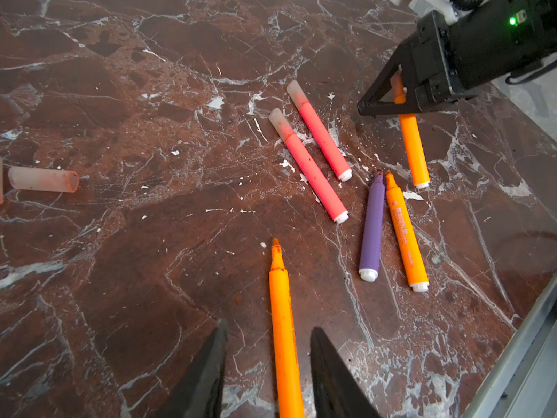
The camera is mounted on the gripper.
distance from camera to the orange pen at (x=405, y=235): 23 centimetres.
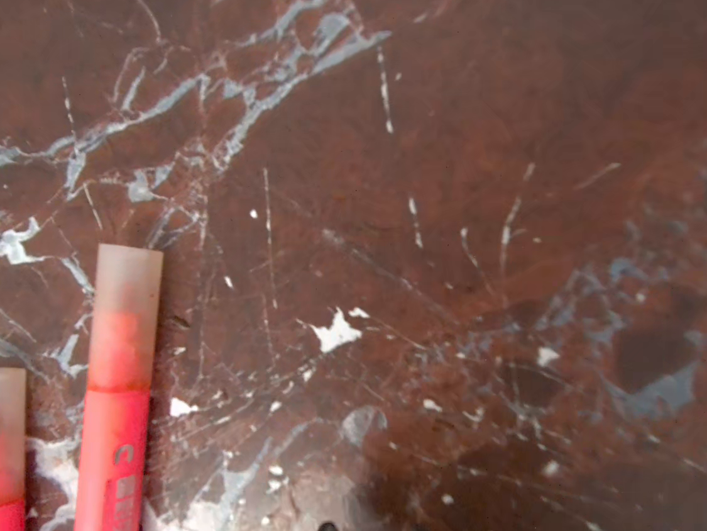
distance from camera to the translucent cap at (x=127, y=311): 11 centimetres.
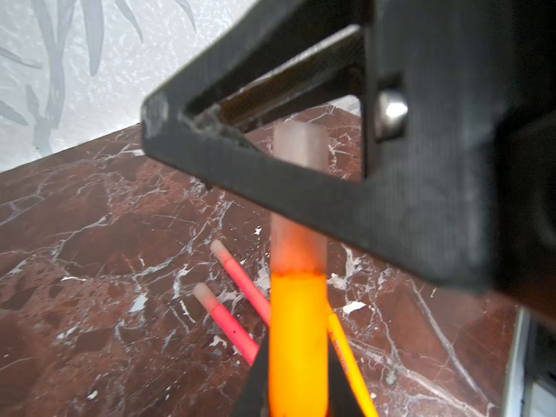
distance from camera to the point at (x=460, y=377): 22 centimetres.
